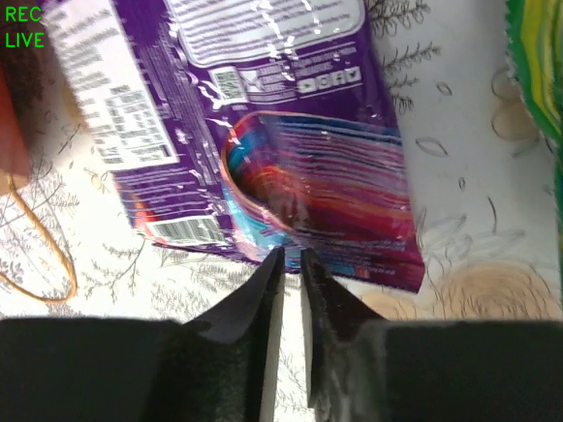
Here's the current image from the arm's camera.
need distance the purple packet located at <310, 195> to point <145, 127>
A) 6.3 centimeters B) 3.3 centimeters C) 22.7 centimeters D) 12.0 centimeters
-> A
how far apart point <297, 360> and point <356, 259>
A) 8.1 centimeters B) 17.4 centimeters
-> A
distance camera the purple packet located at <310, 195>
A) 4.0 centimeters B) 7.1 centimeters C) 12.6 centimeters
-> C
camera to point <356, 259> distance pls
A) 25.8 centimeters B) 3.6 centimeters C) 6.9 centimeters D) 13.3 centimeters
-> D
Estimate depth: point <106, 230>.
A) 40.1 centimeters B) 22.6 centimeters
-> B
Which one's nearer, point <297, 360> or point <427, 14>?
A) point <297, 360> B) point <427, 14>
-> B
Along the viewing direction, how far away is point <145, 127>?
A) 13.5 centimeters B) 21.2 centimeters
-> A
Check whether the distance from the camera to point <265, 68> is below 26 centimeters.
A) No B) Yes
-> B
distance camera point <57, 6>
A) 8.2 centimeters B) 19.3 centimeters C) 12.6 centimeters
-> C
